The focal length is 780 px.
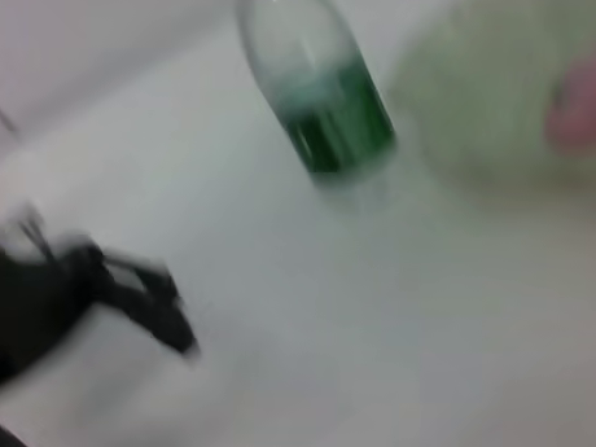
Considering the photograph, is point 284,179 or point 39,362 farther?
point 284,179

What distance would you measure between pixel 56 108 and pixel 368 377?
0.583 metres

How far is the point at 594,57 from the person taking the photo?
40.6cm

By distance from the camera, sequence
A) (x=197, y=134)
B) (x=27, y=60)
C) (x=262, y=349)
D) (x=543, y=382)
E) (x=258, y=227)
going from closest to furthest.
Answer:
(x=543, y=382) → (x=262, y=349) → (x=258, y=227) → (x=197, y=134) → (x=27, y=60)

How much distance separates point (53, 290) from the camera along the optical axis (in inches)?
15.20

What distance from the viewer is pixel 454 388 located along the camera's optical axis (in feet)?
1.128

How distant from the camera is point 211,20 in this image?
0.872 m

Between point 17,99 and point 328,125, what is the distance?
19.66 inches

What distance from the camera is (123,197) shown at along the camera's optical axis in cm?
62.8

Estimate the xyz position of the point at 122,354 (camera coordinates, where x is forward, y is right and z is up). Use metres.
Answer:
(0.467, -0.101, -0.076)

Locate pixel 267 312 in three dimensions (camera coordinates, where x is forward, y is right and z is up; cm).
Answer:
(44.0, -1.7, -5.0)

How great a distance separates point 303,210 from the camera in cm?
50.5

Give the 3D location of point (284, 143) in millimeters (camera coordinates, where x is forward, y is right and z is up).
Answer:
(586, -10, 60)

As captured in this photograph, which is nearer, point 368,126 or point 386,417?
point 386,417

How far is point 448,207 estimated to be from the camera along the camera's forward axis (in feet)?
1.454

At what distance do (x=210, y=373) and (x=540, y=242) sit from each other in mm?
184

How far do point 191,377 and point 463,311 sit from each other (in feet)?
0.491

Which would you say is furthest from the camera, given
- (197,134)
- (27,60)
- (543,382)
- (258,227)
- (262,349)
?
(27,60)

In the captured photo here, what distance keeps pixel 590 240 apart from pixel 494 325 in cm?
6.6

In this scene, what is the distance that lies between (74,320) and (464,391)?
0.617 feet

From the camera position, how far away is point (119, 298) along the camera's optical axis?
1.298 ft

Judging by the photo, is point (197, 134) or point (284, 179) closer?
point (284, 179)

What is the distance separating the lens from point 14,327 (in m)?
0.371
